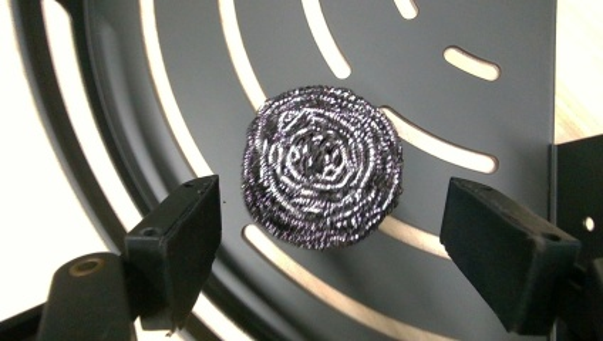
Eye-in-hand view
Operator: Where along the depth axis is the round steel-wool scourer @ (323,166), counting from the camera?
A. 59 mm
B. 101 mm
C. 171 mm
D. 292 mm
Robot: B
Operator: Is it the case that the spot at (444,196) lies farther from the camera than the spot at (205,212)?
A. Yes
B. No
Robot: A
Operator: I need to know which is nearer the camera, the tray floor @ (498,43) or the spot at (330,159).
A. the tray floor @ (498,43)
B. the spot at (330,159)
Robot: B
